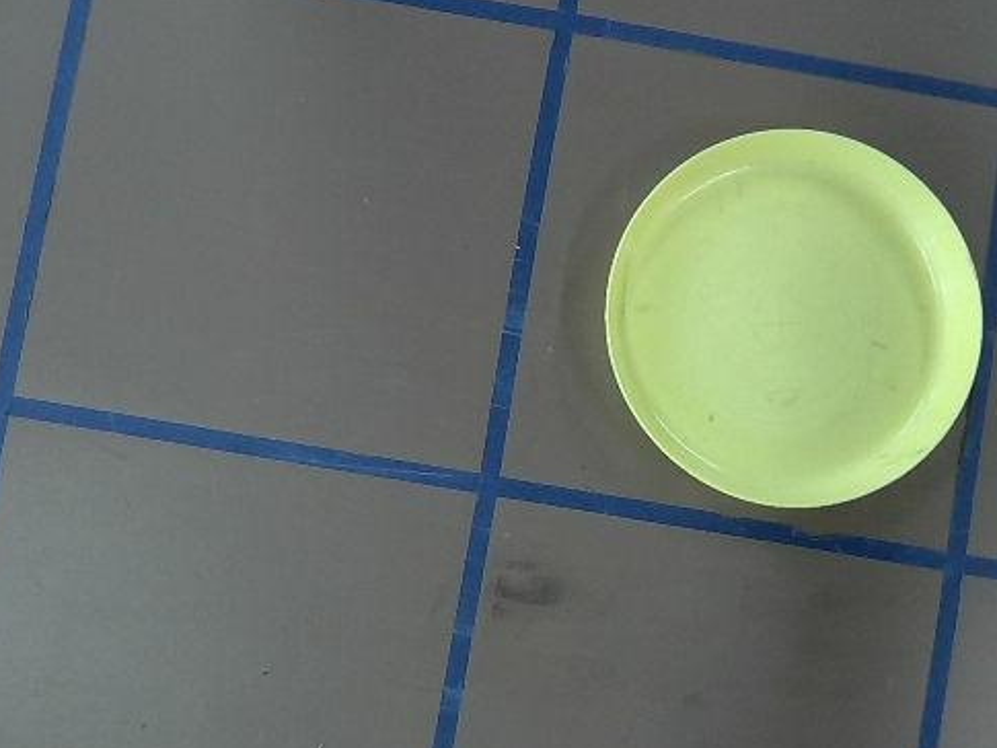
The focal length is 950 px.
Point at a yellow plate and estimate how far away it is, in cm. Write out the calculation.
Position in the image: (794, 319)
Edges: (660, 184), (927, 451)
Span in pixels = √((927 − 660)² + (451 − 184)²) = 378 px
True span ≈ 18.4 cm
Distance = focal length × true span ÷ span in pixels = 950 × 18.4 ÷ 378 = 46.2 cm
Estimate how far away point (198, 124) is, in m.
0.476
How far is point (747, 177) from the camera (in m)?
0.474
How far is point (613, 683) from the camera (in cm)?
46.9
